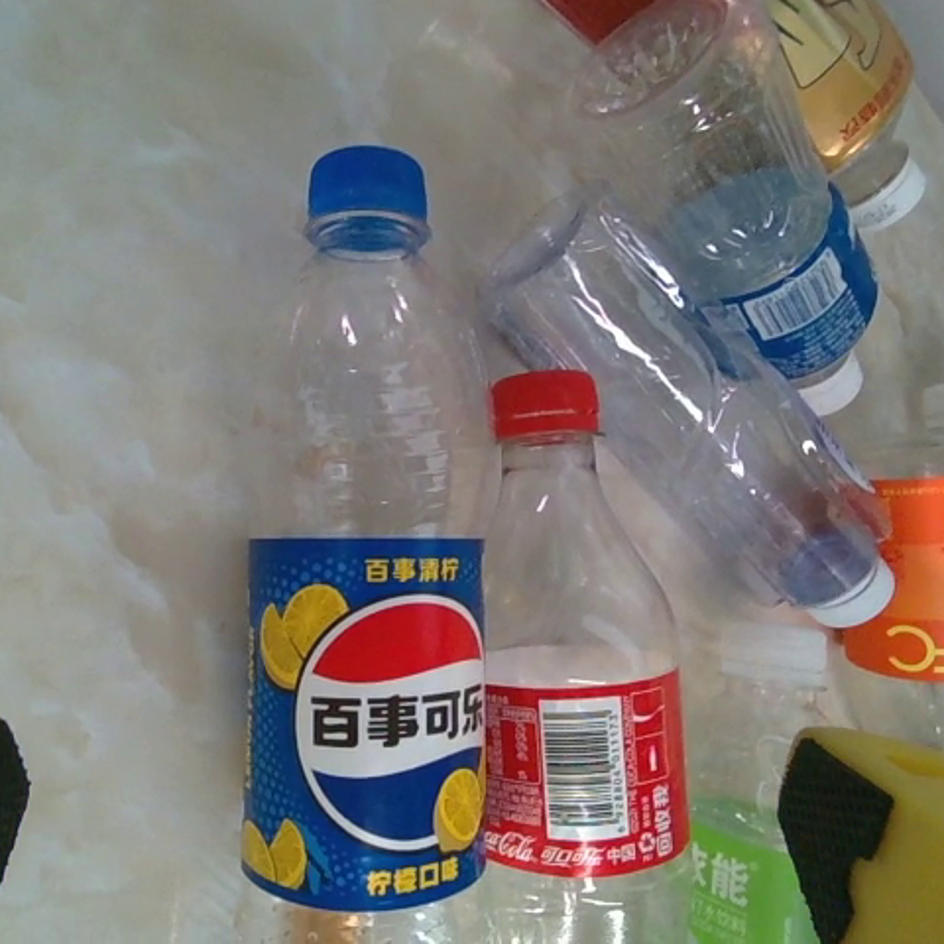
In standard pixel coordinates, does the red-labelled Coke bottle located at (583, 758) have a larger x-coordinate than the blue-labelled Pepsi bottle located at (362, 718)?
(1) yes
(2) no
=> (1)
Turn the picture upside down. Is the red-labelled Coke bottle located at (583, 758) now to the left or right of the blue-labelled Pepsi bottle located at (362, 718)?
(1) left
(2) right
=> (1)
